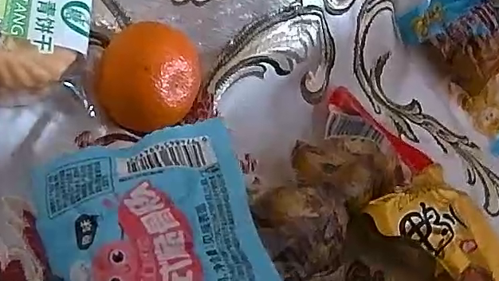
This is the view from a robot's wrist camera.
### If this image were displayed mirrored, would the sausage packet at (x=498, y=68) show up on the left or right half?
left

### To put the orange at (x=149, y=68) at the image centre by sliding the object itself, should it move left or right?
right

